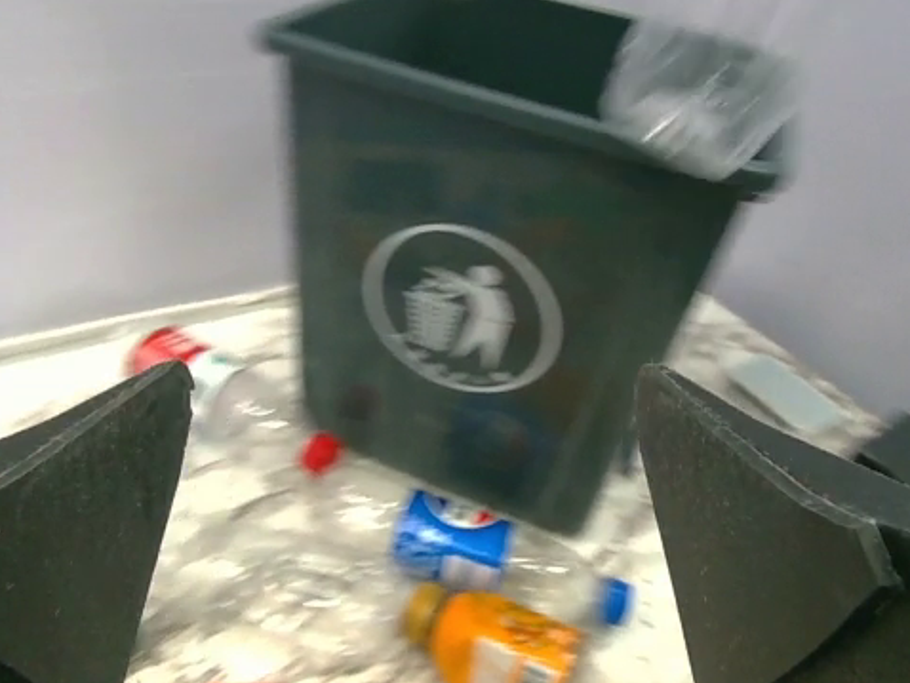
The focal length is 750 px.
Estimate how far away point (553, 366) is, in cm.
48.6
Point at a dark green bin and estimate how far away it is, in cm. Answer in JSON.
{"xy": [501, 257], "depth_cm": 45.4}
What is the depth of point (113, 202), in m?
0.683
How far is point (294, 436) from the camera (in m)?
0.591
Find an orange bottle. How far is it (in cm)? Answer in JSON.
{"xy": [501, 653], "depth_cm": 44.2}
